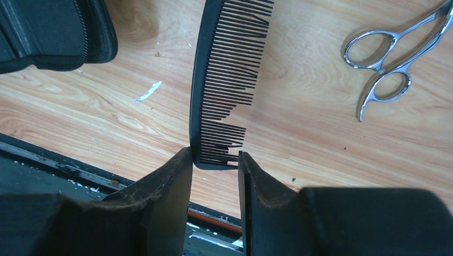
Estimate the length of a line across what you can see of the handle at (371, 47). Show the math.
Actual size ≈ 2.3 cm
Edge pixels: (354, 38), (386, 55)
Apparent size = sqrt((386 - 354)^2 + (55 - 38)^2) = 36 px
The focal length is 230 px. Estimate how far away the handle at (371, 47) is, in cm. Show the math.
Distance from the camera = focal length * actual size / apparent size = 230 * 2.3 / 36 = 14.7 cm
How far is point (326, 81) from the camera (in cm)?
16.7
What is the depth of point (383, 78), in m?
0.16
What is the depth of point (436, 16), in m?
0.14
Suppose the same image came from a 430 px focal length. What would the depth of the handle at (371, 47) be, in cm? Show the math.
Distance from the camera = focal length * actual size / apparent size = 430 * 2.3 / 36 = 27.5 cm
